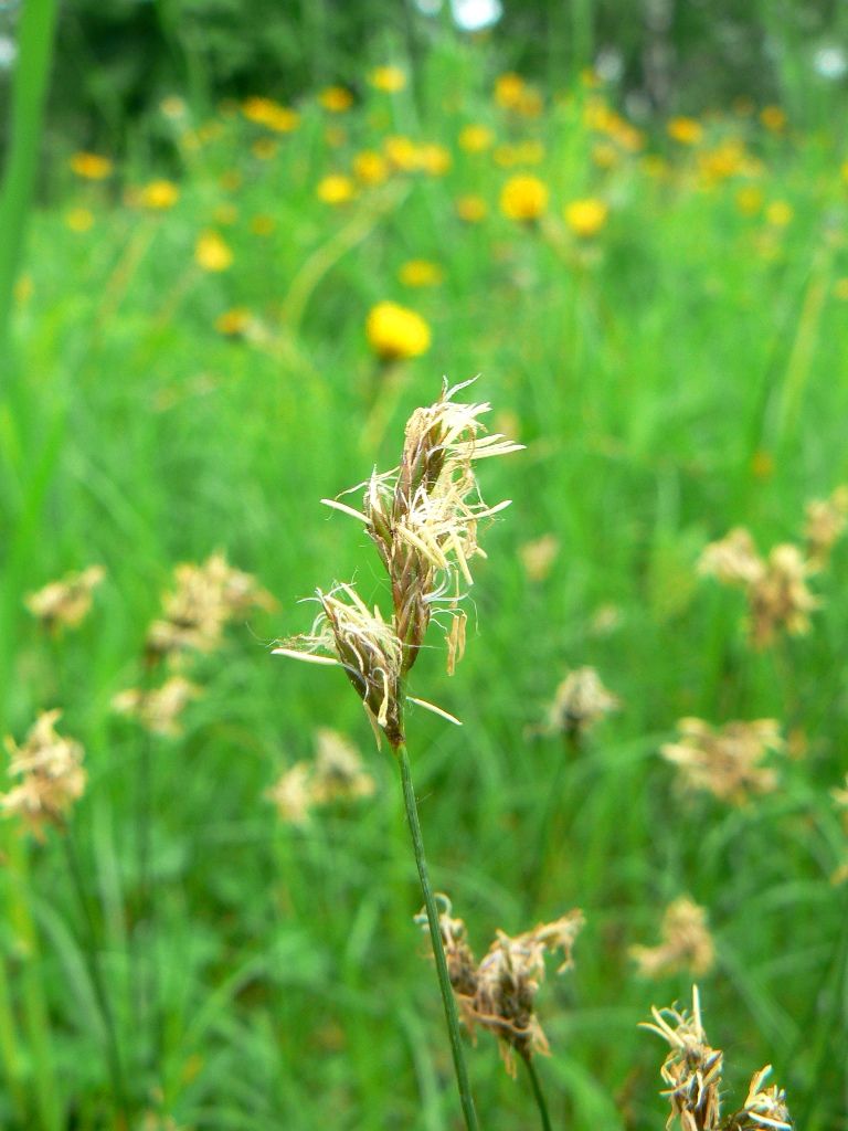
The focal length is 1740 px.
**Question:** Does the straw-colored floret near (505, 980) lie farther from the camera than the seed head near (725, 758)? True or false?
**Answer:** false

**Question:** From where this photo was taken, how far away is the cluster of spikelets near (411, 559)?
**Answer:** 12cm

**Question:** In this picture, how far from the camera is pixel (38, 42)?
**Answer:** 22cm

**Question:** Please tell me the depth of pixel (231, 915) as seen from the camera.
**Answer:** 34cm

